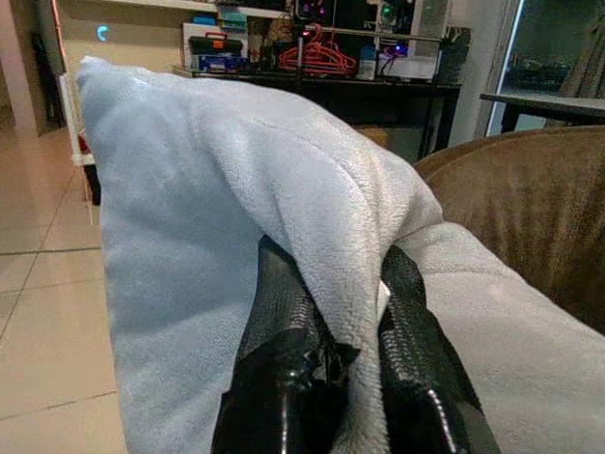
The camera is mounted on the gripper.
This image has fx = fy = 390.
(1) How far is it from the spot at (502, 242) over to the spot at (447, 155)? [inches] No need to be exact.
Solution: 7 in
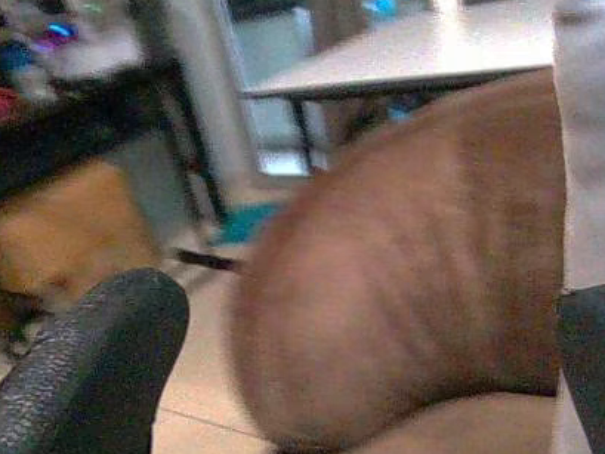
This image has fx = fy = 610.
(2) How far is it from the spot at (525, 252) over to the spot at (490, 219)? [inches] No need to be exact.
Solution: 2 in
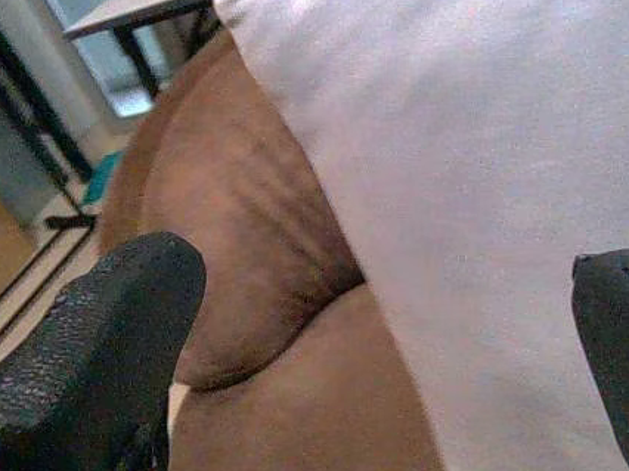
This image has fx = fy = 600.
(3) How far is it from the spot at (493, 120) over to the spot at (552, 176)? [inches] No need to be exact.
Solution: 1 in
